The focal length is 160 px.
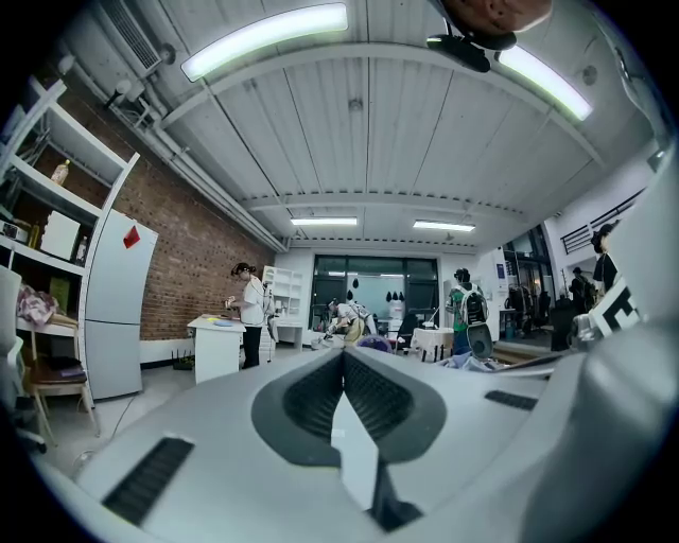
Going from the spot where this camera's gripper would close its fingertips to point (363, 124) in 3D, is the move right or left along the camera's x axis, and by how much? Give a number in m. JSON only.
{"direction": "right", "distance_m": 0.225}

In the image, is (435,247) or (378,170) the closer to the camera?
(378,170)

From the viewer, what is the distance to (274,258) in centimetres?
421.9

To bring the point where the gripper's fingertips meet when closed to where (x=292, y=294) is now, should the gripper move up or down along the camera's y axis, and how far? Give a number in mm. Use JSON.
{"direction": "down", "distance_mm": 509}

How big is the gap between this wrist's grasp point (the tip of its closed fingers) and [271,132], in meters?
2.217

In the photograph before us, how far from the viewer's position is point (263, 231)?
304.3 centimetres

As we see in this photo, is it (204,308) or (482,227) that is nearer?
(204,308)

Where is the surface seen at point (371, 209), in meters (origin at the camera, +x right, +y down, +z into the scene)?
(0.580, -1.163, 2.898)

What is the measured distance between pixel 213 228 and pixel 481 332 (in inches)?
163.41

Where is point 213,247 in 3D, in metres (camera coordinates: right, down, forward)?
(-2.108, -0.385, 2.242)

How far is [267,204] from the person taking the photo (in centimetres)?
254.2

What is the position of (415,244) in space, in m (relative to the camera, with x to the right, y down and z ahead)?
(2.018, -0.719, 4.114)

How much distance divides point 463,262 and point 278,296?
496.7 centimetres

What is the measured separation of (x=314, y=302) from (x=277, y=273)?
50.16 inches

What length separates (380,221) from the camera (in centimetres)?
328.8

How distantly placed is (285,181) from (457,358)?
2.841 m

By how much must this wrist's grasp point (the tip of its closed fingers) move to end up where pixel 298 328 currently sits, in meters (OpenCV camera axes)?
(-1.007, 1.301, 3.481)

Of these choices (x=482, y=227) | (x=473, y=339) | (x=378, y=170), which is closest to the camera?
(x=473, y=339)

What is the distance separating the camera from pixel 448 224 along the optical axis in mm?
2397

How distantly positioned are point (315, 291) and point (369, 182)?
2.974 meters

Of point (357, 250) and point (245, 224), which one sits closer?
point (245, 224)

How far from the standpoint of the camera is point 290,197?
8.270 feet

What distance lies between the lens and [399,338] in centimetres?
278.9

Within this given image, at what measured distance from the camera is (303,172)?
2047mm

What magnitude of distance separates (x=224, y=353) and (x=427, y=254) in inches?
182.91

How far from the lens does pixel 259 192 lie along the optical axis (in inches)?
96.09

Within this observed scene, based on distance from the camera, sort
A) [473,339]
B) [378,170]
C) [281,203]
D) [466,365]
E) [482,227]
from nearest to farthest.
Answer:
[466,365], [473,339], [378,170], [281,203], [482,227]
